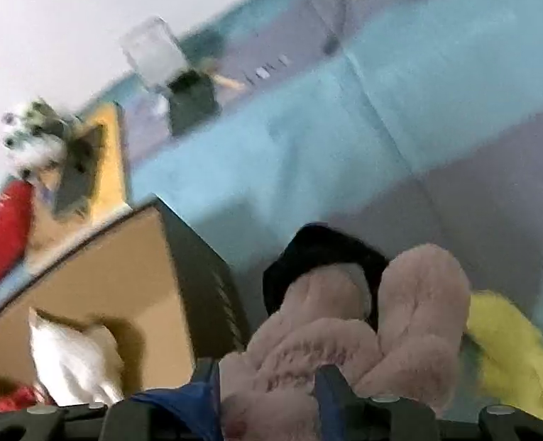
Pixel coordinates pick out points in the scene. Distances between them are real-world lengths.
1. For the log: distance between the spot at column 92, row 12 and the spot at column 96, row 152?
0.203 m
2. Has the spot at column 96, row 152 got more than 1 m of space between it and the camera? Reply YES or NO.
NO
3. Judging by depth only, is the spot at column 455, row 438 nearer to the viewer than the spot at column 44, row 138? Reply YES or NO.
YES
